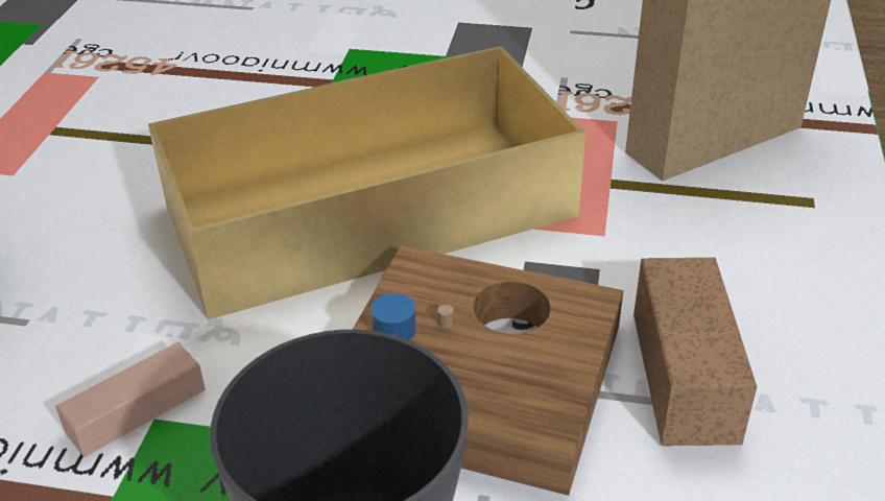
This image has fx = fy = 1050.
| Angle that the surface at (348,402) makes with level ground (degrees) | 80 |
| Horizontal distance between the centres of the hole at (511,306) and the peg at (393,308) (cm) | 4.8 |
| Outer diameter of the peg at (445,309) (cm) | 0.6 |
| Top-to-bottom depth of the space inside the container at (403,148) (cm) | 4.5 |
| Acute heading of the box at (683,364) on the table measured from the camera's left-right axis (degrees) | 90 |
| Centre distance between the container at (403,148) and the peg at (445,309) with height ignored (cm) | 10.7 |
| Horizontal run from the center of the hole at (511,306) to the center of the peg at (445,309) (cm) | 2.8 |
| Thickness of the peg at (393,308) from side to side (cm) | 1.7 |
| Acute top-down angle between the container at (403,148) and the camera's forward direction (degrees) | 68 |
